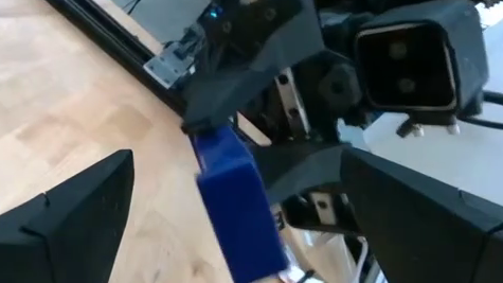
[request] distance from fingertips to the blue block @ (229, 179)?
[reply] 19 millimetres.
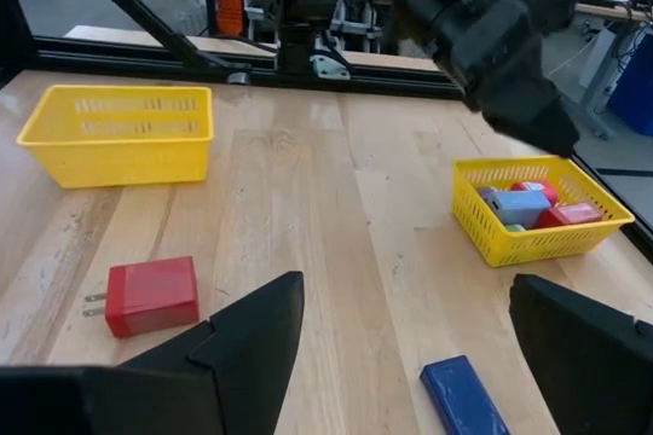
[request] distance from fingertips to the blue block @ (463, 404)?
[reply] 181 millimetres.
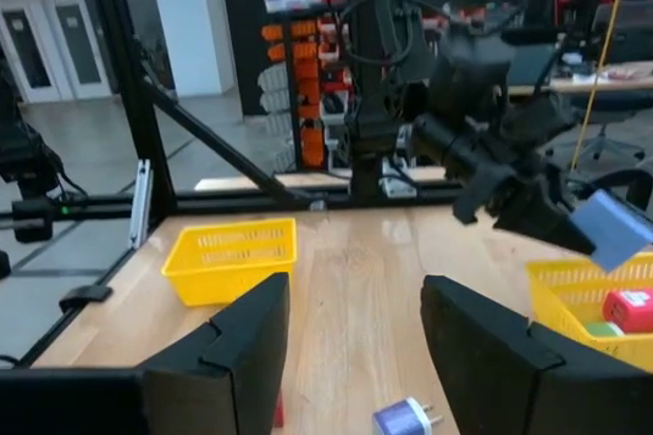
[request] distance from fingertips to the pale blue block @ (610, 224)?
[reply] 317 millimetres.
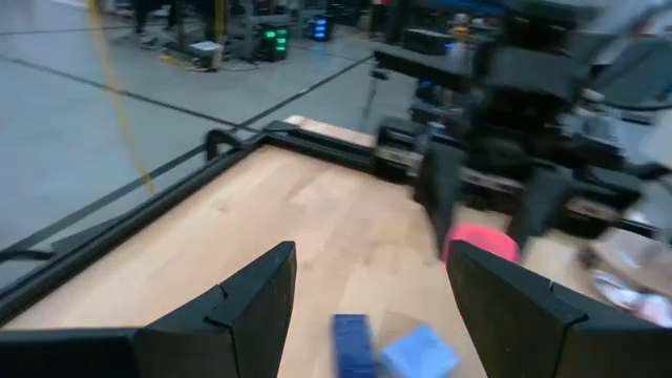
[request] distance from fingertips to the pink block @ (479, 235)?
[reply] 107 millimetres.
